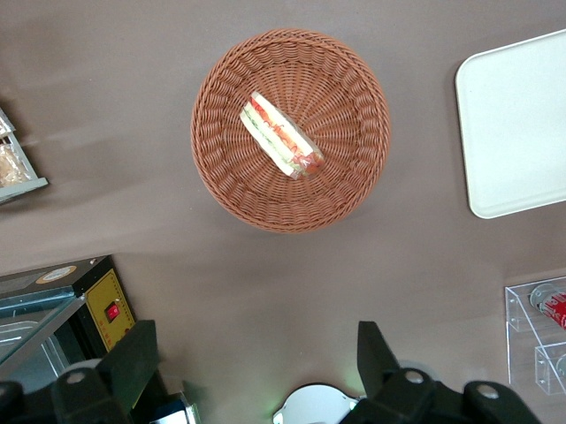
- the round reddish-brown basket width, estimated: 0.289 meters
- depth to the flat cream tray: 0.543 meters
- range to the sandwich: 0.458 meters
